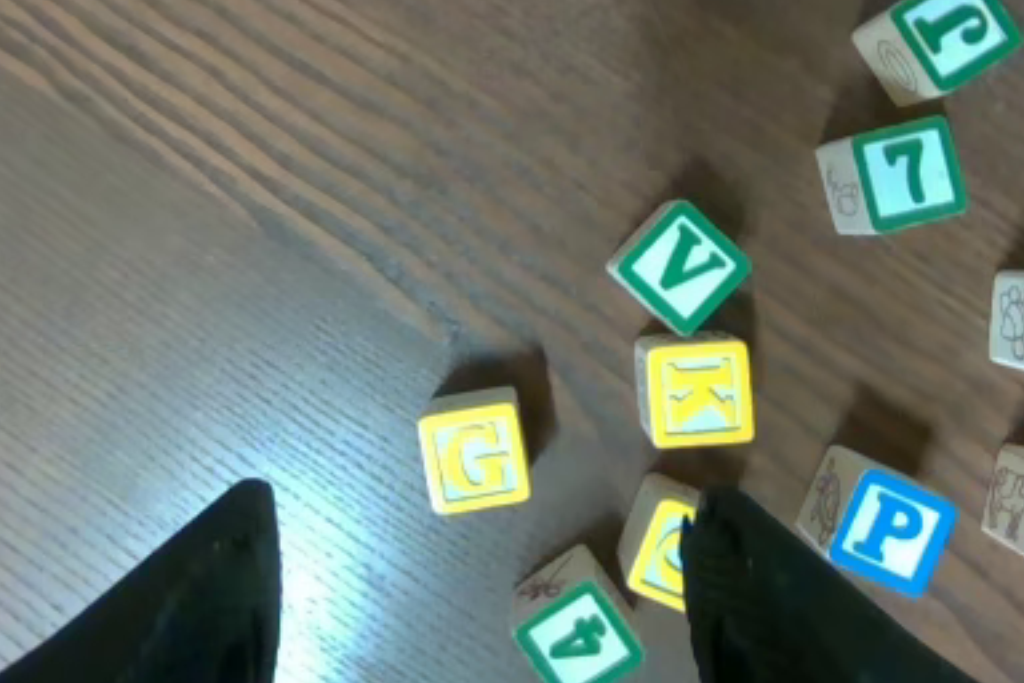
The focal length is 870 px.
For the yellow cube at (473,428), the width is 0.03 meters.
From where the picture was taken, the yellow cube at (473,428) is about 0.26 meters away.
